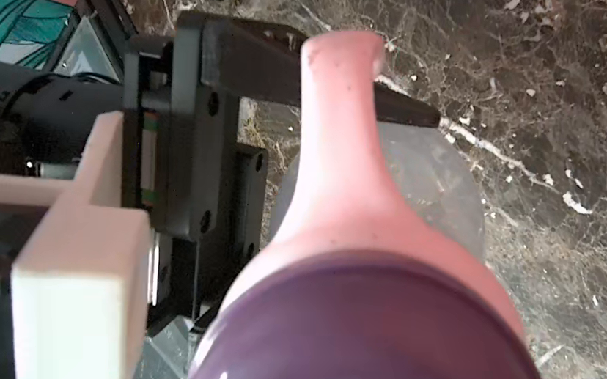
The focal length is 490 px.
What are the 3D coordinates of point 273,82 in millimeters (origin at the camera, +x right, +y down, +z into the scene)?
(-8, -31, 157)

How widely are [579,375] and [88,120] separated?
0.319 meters

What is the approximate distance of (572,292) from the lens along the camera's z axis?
1.029ft

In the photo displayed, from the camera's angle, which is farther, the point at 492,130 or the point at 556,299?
the point at 492,130

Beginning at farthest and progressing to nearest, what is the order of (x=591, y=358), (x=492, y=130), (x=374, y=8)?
(x=374, y=8) > (x=492, y=130) > (x=591, y=358)

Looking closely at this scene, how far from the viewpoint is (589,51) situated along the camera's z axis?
0.309 meters

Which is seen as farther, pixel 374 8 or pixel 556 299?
pixel 374 8

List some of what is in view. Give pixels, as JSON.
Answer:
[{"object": "purple collar", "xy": [369, 328]}]

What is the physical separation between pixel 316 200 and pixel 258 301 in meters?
0.022

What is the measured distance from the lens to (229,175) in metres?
0.196

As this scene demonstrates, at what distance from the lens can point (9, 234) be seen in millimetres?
106

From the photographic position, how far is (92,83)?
0.663 feet

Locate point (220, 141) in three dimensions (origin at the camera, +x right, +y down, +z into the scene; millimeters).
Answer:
(-28, -16, 177)

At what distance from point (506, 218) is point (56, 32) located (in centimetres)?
66.6

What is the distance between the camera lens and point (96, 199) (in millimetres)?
128

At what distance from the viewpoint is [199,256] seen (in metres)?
0.187

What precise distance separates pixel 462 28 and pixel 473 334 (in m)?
0.335

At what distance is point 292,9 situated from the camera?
0.470 metres
